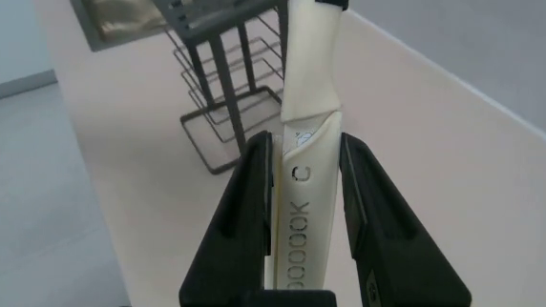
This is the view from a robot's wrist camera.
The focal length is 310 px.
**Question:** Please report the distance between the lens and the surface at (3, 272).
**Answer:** About 118.7 centimeters

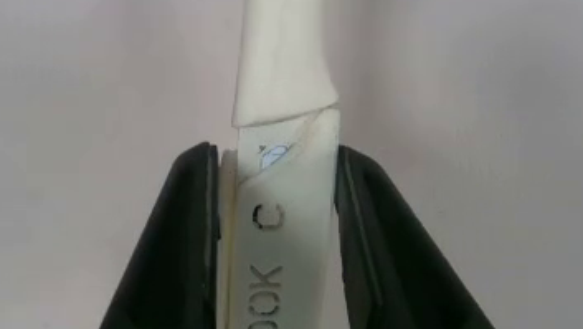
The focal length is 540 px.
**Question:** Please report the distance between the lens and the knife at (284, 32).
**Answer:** About 10.9 centimeters

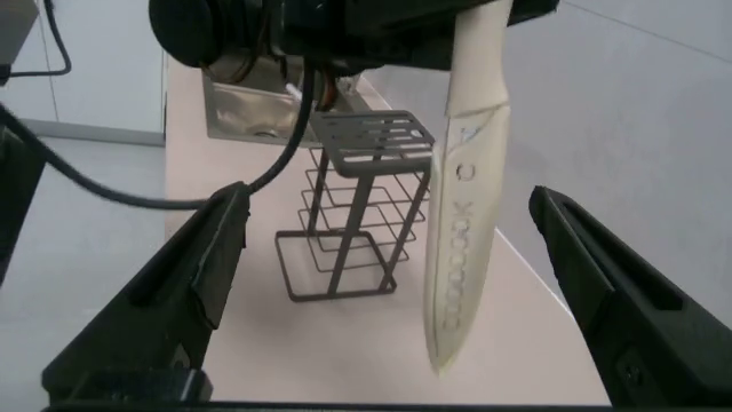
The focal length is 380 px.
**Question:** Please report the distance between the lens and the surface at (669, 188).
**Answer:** About 50.2 centimeters

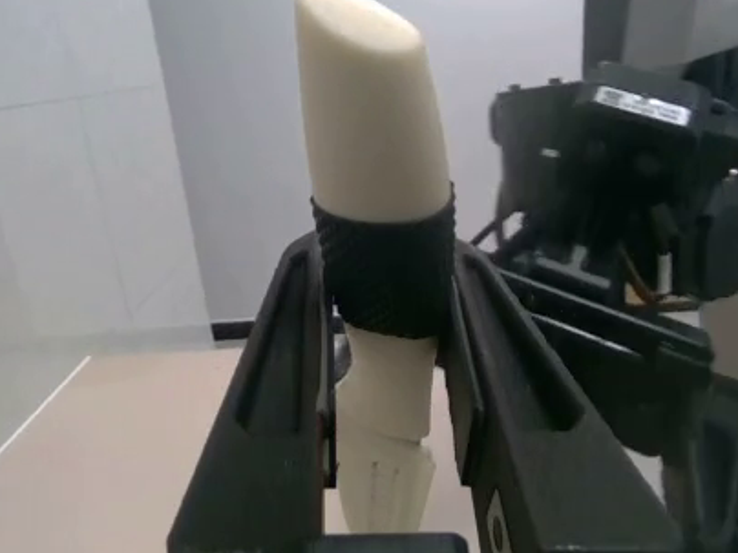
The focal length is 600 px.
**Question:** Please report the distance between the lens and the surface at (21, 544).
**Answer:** About 54.6 centimeters

